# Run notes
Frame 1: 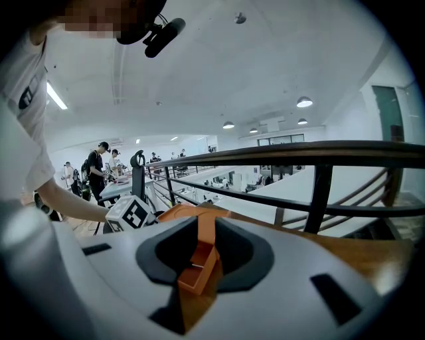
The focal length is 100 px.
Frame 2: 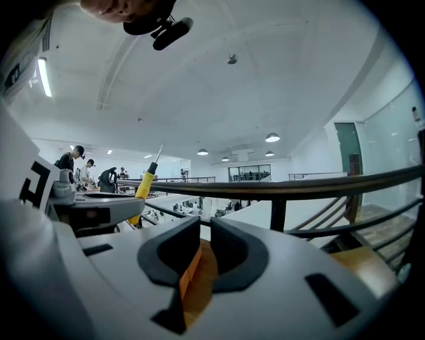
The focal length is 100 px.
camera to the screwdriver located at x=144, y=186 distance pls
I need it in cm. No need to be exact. 14 cm
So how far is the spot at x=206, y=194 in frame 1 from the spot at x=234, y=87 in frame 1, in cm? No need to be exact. 426 cm
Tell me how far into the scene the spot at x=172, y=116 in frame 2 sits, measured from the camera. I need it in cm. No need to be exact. 301 cm
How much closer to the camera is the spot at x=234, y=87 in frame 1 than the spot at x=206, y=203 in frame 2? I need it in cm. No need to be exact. 337 cm
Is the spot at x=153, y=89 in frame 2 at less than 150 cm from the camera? nope
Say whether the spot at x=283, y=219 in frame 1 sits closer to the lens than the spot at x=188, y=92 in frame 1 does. yep
